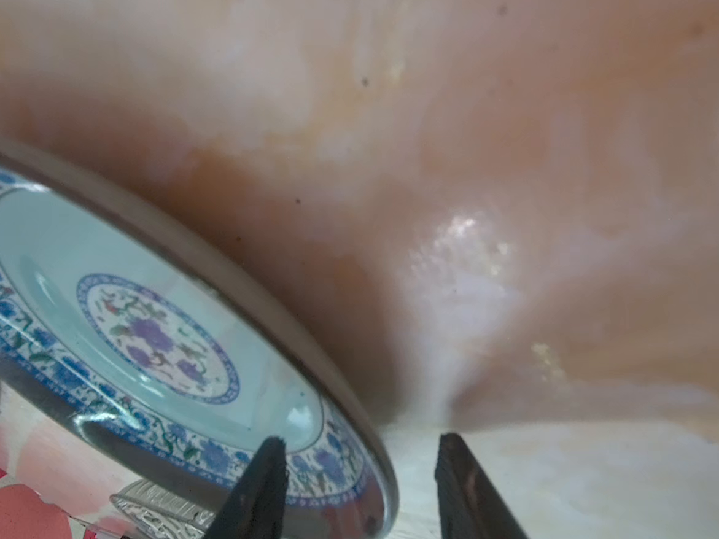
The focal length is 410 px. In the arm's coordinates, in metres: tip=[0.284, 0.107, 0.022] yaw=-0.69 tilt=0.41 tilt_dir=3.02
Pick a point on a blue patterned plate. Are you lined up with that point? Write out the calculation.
Blue patterned plate: at (110, 315)
Where the gripper would land: (375, 410)
Error right in the image ≈ -0.080 m
Error up in the image ≈ 0.005 m
Image right, in the arm's axes = (cos(yaw), sin(yaw)) = (cos(-0.69), sin(-0.69)) = (0.771, -0.637)
Image up, in the arm's axes = (-sin(yaw), cos(yaw)) = (0.637, 0.771)
Move = error right · image right + error up · image up = -0.080 · (0.771, -0.637) + 0.005 · (0.637, 0.771) = (-0.058, 0.055) m
New position = tip + move = (0.284, 0.107) + (-0.058, 0.055) = (0.226, 0.162) m
Distance to move = √((-0.058)² + 0.055²) = 0.080 m
Lined up (within 0.02 m)? 0.080 ≥ 0.02, so no
